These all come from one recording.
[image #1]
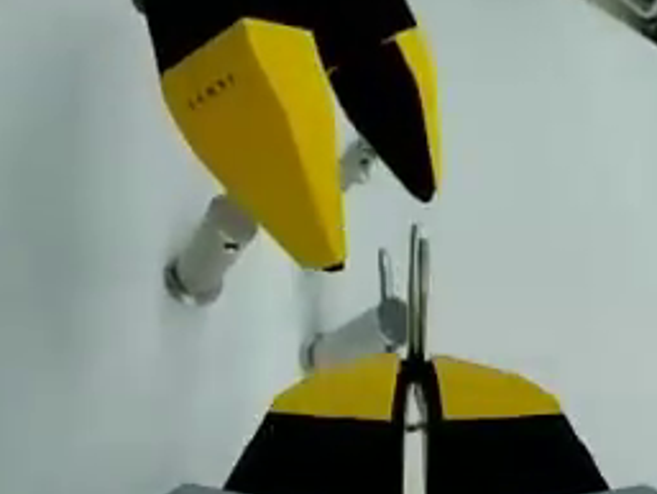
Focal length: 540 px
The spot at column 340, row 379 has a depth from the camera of eleven centimetres.
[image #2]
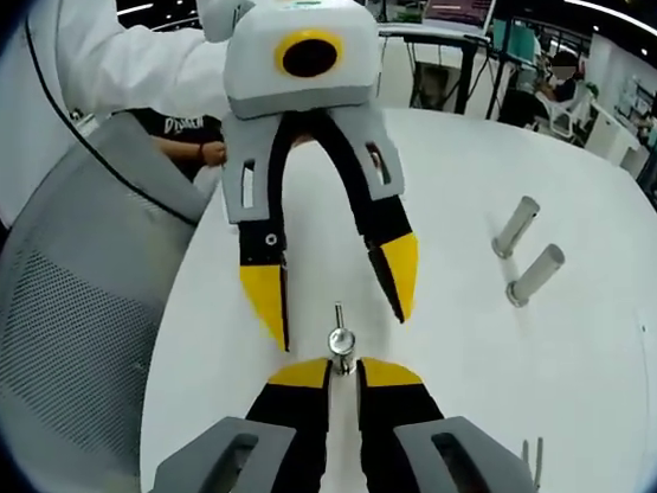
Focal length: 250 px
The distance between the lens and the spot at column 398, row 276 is thirteen centimetres.
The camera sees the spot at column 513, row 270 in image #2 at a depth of twenty centimetres.
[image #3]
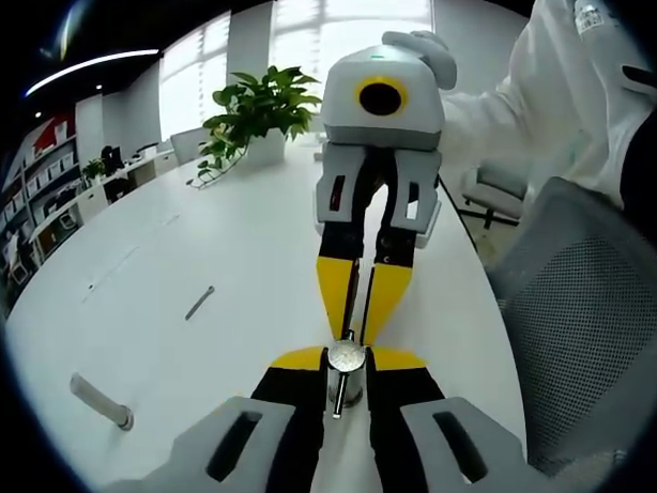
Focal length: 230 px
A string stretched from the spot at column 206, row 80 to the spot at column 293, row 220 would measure three hundred thirty-six centimetres.
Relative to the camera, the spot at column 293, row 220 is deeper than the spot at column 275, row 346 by twenty centimetres.
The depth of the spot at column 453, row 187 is two hundred one centimetres.
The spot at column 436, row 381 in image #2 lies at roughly fifteen centimetres from the camera.
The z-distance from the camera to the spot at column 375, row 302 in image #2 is nineteen centimetres.
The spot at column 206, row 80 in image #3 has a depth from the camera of two hundred nineteen centimetres.
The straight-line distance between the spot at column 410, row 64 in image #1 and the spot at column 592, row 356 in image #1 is twenty-eight centimetres.
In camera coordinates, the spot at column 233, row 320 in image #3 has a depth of twenty centimetres.
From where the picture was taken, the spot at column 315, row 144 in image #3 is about one hundred ten centimetres away.
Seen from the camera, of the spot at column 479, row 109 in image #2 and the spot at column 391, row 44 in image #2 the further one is the spot at column 479, row 109 in image #2.
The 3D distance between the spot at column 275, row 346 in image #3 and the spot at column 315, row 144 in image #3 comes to one hundred eleven centimetres.
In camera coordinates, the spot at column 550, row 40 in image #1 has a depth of fifty-two centimetres.
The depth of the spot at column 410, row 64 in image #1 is thirteen centimetres.
